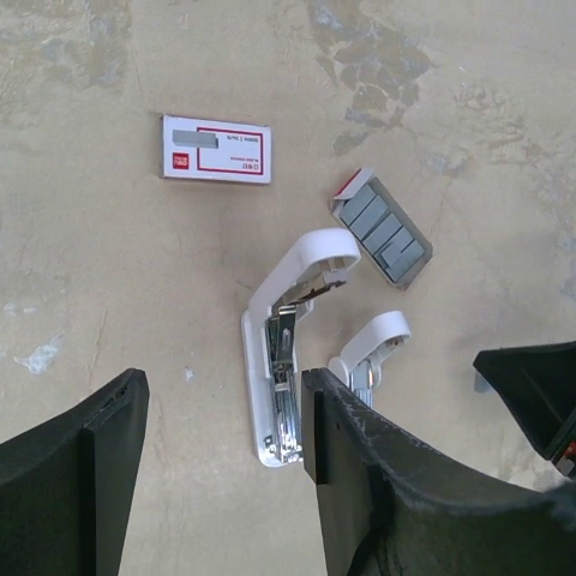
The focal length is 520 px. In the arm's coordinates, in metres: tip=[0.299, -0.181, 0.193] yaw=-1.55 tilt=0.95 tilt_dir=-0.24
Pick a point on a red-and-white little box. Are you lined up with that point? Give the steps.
Red-and-white little box: pixel (216, 150)
Going straight down, the gripper lands at: (142, 354)
Gap right in the image ≈ 0.040 m
Gap up in the image ≈ 0.124 m
Image right, in the arm's axes = (cos(yaw), sin(yaw)) = (cos(-1.55), sin(-1.55)) = (0.021, -1.000)
Image up, in the arm's axes = (-sin(yaw), cos(yaw)) = (1.000, 0.021)
Move = gap right · image right + gap up · image up = 0.040 · (0.021, -1.000) + 0.124 · (1.000, 0.021) = (0.125, -0.037) m
New position = tip + move = (0.299, -0.181) + (0.125, -0.037) = (0.424, -0.218) m
Length of the move = √(0.125² + (-0.037)²) = 0.130 m
Lined up (within 0.02 m)? 0.130 ≥ 0.02, so no
